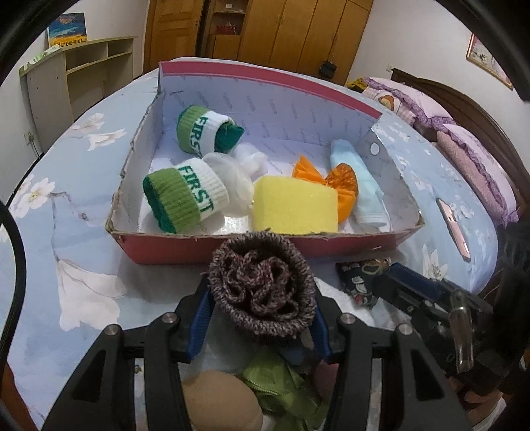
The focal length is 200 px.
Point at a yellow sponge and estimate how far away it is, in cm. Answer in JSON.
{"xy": [288, 205], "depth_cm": 14.1}
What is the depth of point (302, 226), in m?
0.142
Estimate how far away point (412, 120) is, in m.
0.856
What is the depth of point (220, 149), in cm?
17.5
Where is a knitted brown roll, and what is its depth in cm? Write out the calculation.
Location: (262, 281)
Endpoints: (229, 315), (301, 254)
Apparent size = sqrt((301 - 229)**2 + (315 - 254)**2) = 94 px
Physical size ~ 4.3 cm
Distance = focal length * physical size / apparent size = 200 * 4.3 / 94 = 9.1 cm
